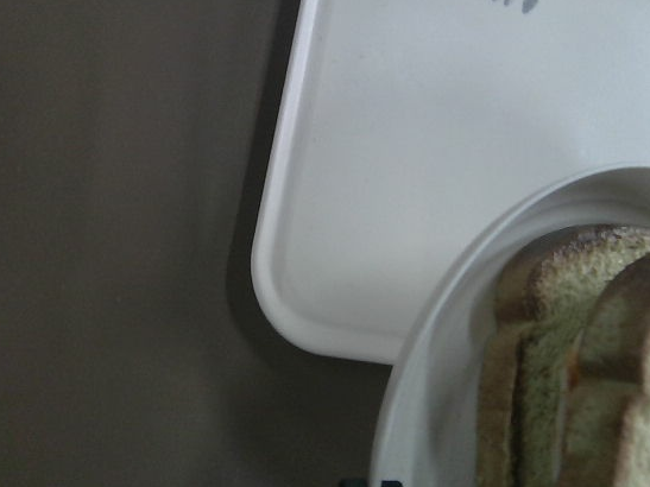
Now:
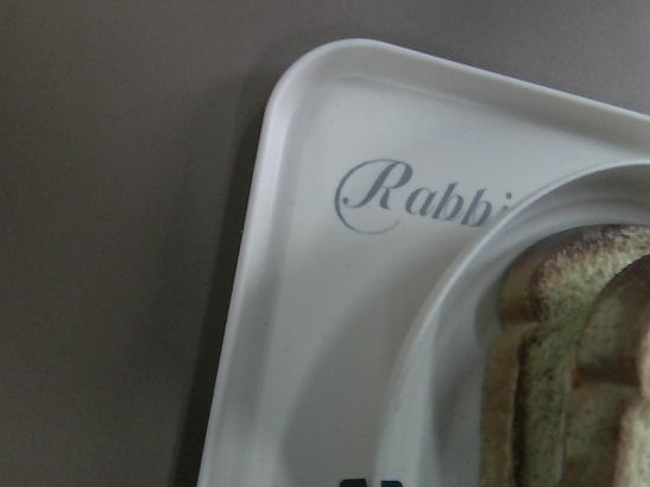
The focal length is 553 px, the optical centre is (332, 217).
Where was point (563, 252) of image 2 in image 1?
moved
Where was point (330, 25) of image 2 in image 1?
out of view
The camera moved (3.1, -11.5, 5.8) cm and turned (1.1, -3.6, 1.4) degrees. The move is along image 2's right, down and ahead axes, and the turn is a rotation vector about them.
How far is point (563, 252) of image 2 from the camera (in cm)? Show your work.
In image 1: it moved, so can't triangulate
Depth by eye ≈ 17.9 cm
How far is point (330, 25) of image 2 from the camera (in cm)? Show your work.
In image 1: out of view, so can't triangulate
Depth by eye ≈ 20.4 cm
